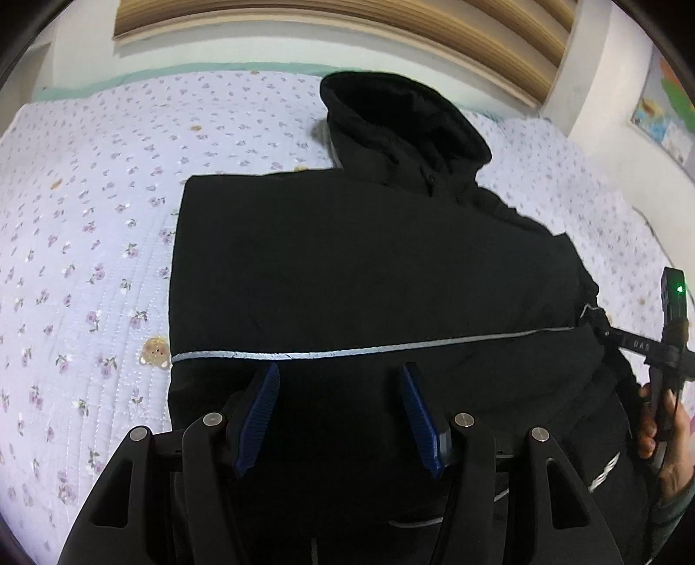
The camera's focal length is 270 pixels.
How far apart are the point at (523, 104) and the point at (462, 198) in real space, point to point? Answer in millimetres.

approximately 758 mm

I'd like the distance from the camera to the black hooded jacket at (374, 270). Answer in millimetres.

approximately 166 mm

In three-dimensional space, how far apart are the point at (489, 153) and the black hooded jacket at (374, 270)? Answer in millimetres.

approximately 342 mm

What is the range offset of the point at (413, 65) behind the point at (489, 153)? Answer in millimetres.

approximately 185 mm

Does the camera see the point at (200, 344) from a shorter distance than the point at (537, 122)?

yes

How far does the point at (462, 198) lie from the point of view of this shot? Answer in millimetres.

approximately 315 mm

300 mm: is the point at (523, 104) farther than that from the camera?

yes

